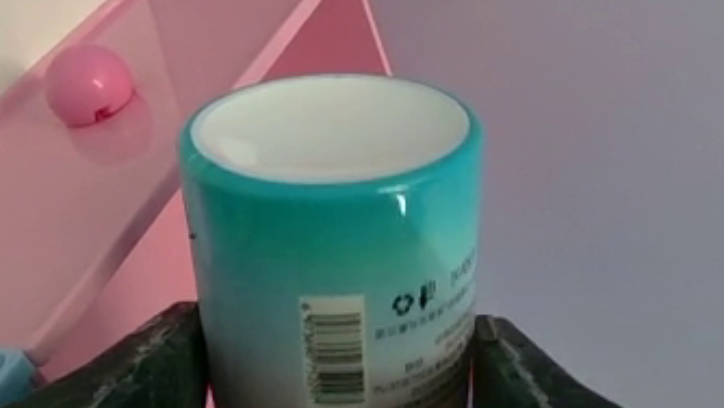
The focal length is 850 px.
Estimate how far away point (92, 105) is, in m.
0.180
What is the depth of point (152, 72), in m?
0.192
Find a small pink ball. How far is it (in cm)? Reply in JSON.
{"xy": [89, 85], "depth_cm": 18.1}
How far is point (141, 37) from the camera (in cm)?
21.2
